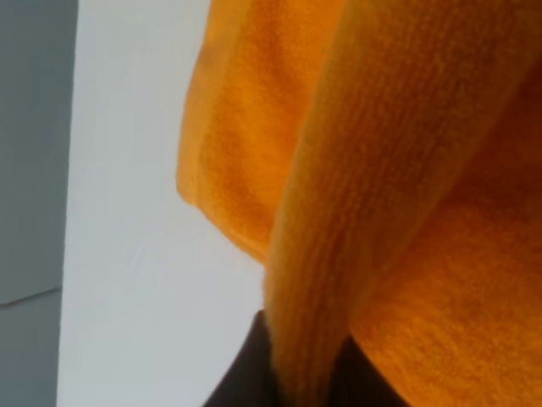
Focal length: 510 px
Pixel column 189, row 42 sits 206 mm from the camera.
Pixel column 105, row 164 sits 256 mm from the camera.
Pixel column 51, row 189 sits 425 mm from the camera.
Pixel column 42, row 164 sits 413 mm from the camera.
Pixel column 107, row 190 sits 258 mm from the camera.
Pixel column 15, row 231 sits 412 mm from the camera.
